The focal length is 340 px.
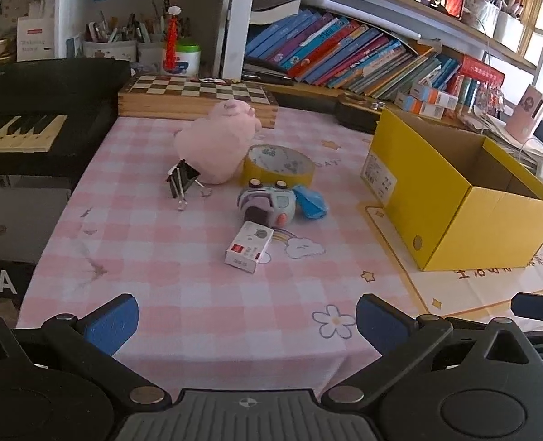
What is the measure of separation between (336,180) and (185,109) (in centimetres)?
28.4

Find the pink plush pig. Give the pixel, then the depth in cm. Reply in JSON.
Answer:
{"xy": [212, 141], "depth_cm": 37.2}

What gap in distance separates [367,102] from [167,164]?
483mm

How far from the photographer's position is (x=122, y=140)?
0.468 meters

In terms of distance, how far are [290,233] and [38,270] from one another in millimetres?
260

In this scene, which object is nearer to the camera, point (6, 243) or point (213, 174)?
point (213, 174)

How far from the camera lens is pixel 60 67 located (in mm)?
557

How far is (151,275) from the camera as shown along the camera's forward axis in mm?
282

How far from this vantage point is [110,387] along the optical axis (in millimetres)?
59

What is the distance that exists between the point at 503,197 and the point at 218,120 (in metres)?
0.334

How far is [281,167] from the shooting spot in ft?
1.504

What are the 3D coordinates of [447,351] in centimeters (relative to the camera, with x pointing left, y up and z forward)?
(-5.0, -3.7, 8.1)

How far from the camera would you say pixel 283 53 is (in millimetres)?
736

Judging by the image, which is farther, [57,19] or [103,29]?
[103,29]

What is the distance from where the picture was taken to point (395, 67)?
0.794 meters

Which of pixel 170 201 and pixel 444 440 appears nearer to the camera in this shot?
pixel 444 440

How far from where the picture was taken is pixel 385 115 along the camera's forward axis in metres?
0.450

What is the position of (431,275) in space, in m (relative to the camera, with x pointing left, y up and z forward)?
(-0.186, -0.063, 0.359)
